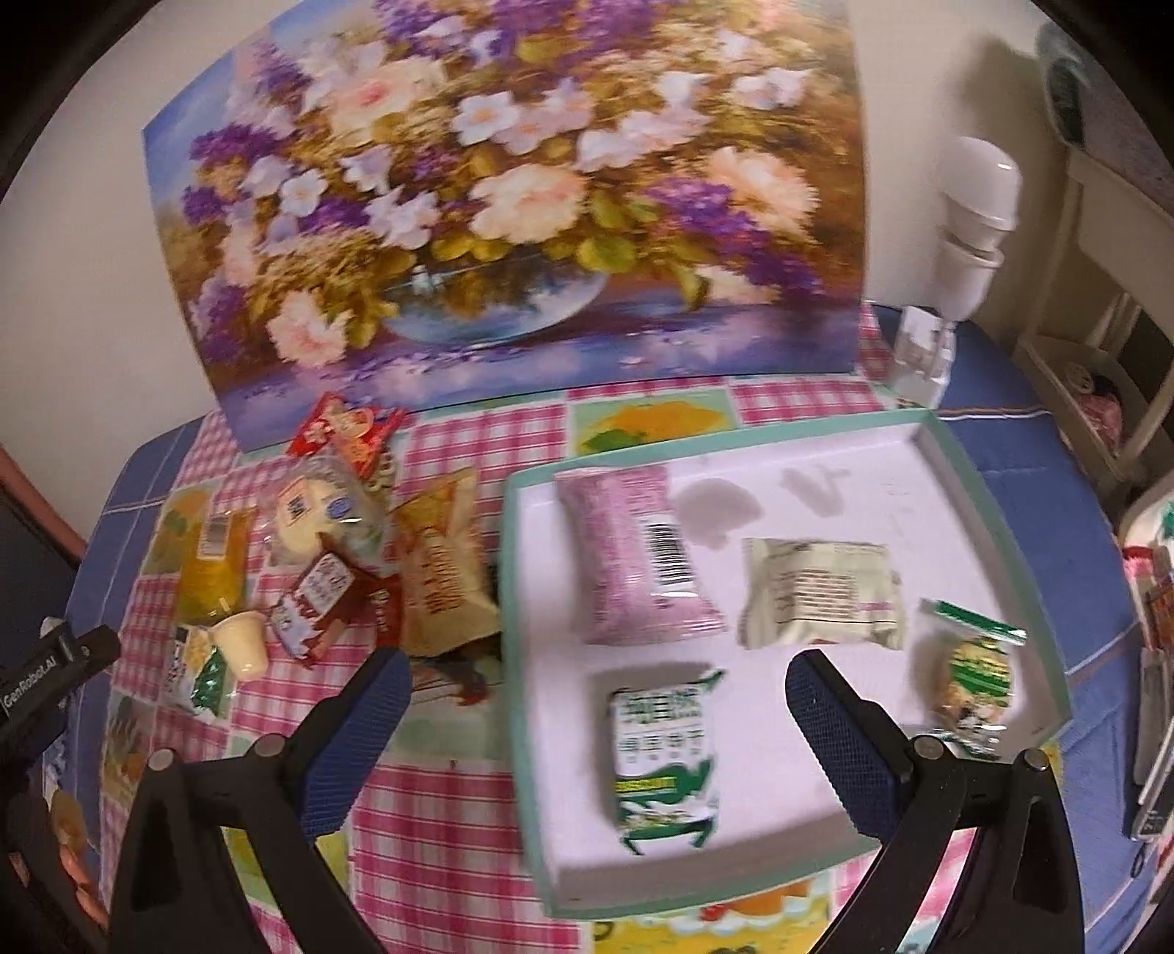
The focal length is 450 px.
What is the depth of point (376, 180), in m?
0.219
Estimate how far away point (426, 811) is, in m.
0.182
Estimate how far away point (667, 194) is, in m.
0.235
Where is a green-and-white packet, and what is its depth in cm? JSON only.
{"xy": [665, 740], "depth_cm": 16.9}
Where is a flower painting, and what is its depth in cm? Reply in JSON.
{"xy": [506, 212], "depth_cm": 24.4}
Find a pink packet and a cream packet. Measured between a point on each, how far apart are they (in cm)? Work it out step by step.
Pink packet: at (631, 550), depth ≈ 20.7 cm
Cream packet: at (818, 602), depth ≈ 19.7 cm
Offset in the image plane ≈ 9.6 cm
Depth offset = 20.7 − 19.7 = 1.0 cm
Straight-line distance = √(offset in the image plane² + depth offset²) = √(9.6² + 1.0²) = 9.7 cm
